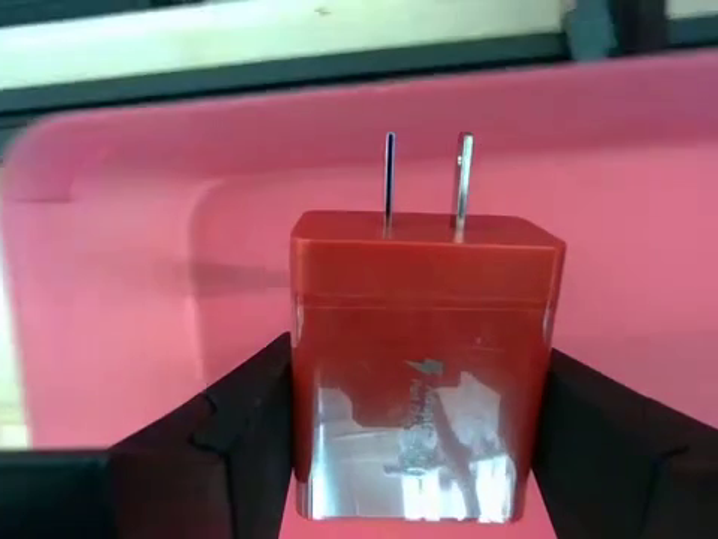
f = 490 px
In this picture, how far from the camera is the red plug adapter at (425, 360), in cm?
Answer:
~8.1 cm
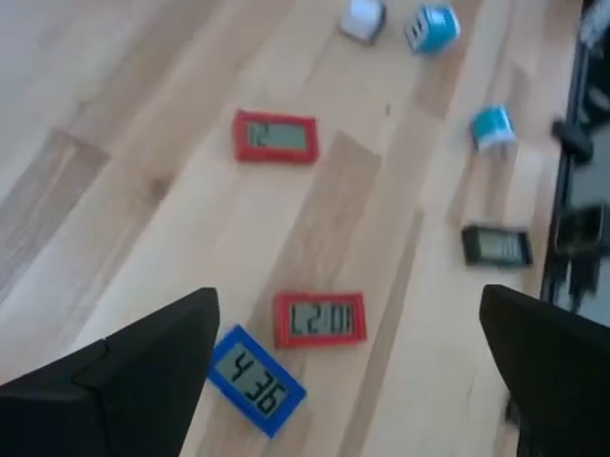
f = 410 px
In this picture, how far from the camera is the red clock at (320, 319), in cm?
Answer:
~28.3 cm
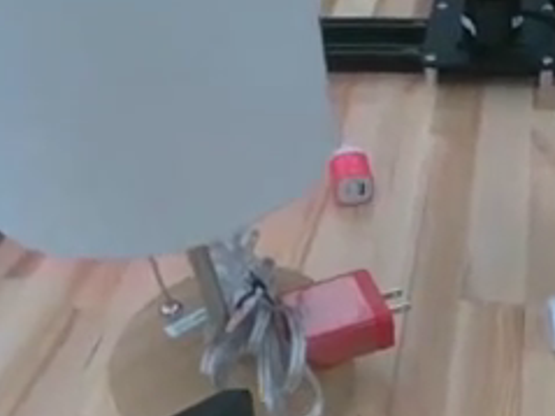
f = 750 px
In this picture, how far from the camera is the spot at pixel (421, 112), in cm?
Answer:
~68.6 cm
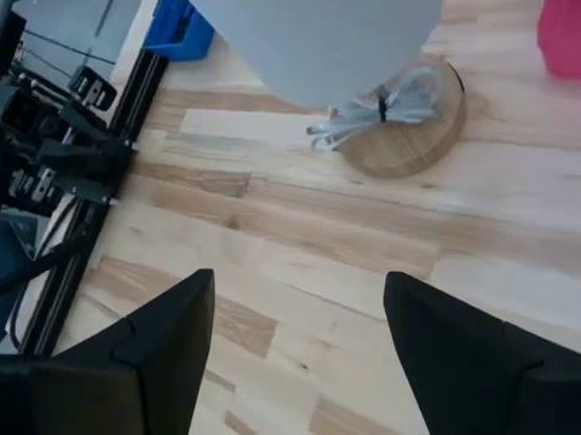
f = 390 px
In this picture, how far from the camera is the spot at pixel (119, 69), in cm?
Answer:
~80.9 cm
